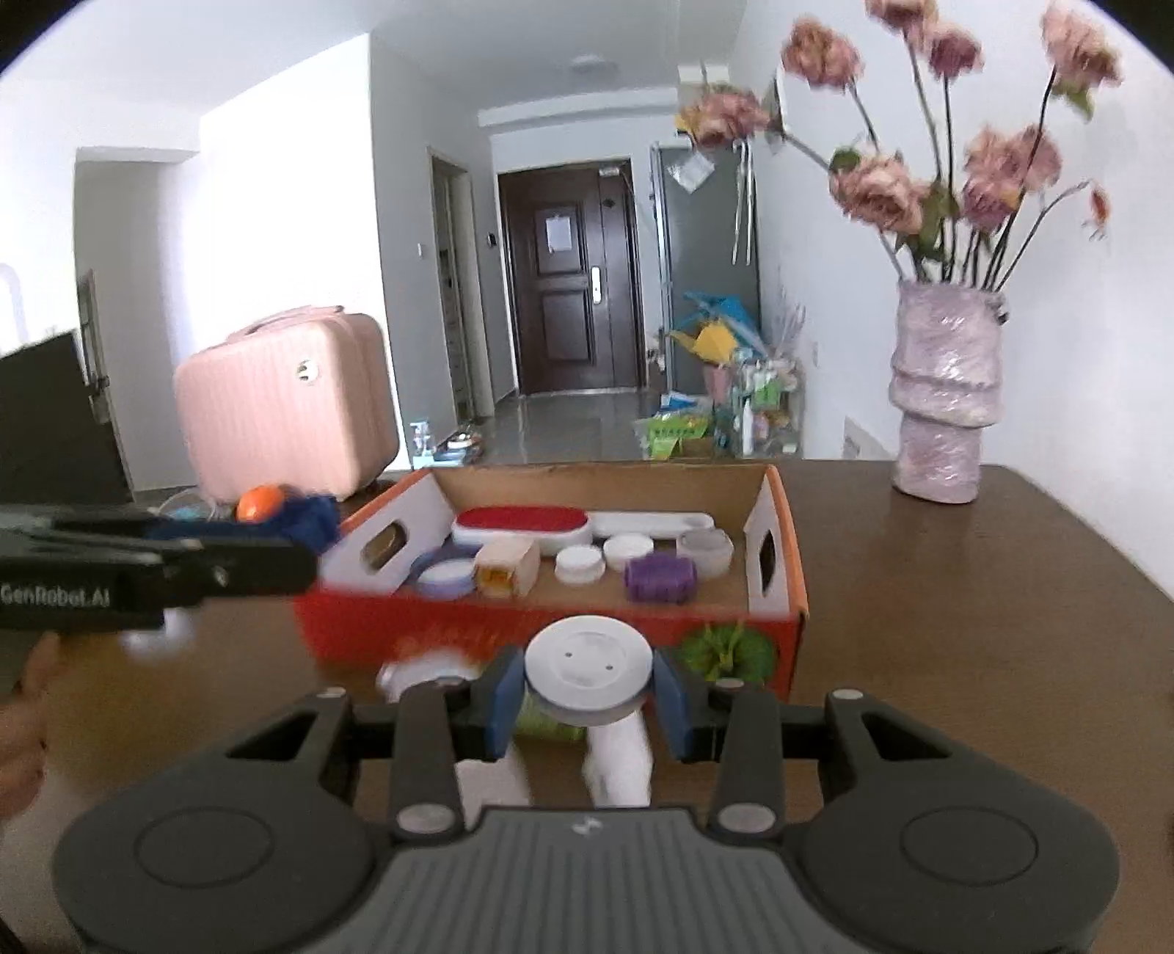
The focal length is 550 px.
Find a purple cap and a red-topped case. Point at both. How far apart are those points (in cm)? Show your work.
Purple cap: at (659, 577), depth ≈ 39.2 cm
Red-topped case: at (522, 523), depth ≈ 47.8 cm
Offset across the image ≈ 11.7 cm
Depth offset = 47.8 − 39.2 = 8.6 cm
Straight-line distance = √(offset across the image² + depth offset²) = √(11.7² + 8.6²) = 14.5 cm
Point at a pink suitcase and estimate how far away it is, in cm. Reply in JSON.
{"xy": [287, 412], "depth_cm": 58.8}
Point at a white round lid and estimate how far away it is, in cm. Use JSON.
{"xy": [589, 661], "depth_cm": 13.2}
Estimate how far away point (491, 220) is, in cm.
412.6
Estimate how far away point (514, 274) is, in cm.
449.6
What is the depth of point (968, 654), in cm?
30.1
